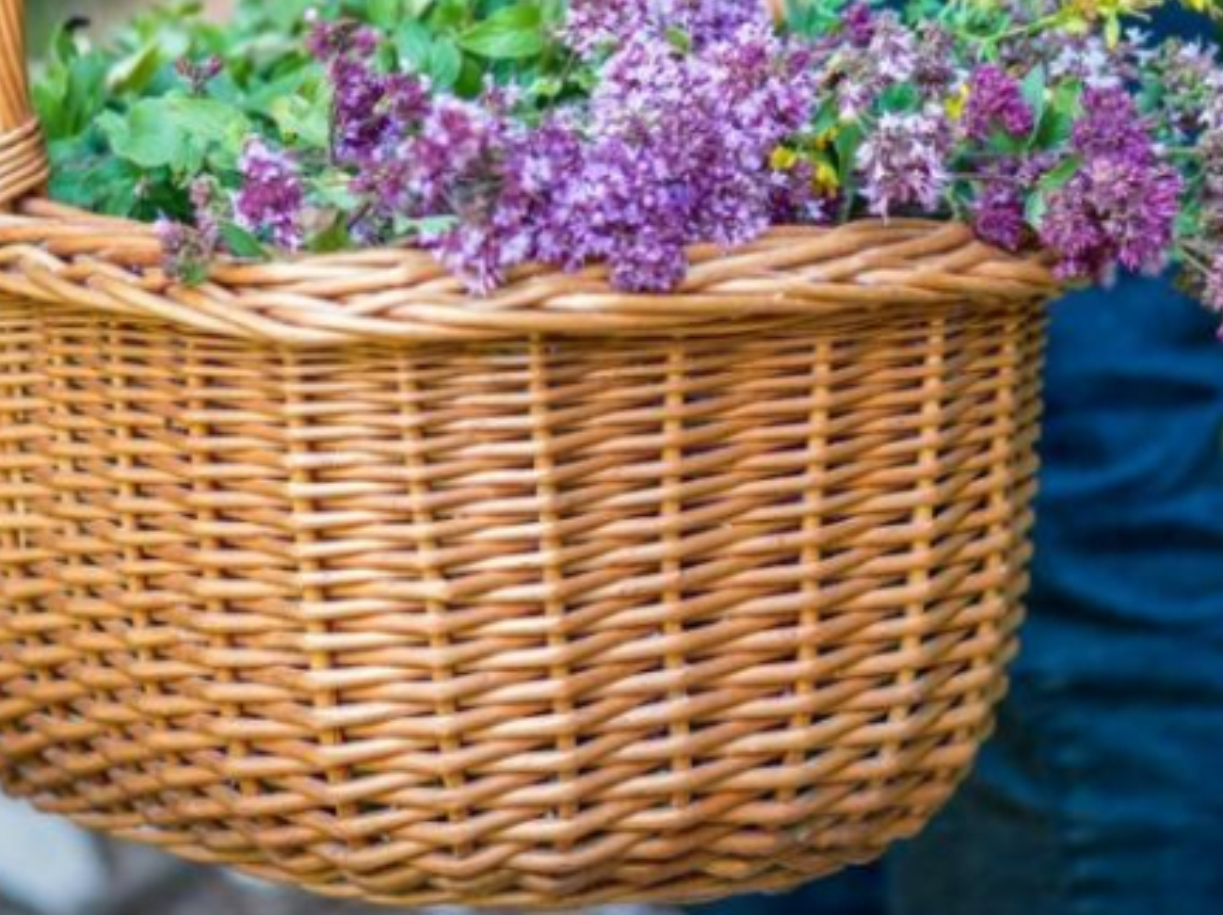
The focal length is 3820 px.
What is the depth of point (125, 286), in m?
1.140
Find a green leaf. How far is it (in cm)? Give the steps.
Pixel: (179, 134)
Edge pixels: (111, 134), (247, 131)
Apparent size = √((247 − 111)² + (134 − 131)²) = 136 px
Physical size ≈ 4.2 cm
Depth = focal length × physical size / apparent size = 3820 × 4.2 / 136 = 118.0 cm
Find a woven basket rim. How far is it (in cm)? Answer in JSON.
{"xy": [408, 278], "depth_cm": 112.1}
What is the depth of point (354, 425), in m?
1.154
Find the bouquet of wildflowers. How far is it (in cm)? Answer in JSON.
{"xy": [769, 108], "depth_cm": 114.5}
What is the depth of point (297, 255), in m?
1.151
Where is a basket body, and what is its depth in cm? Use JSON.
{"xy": [450, 580], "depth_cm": 116.3}
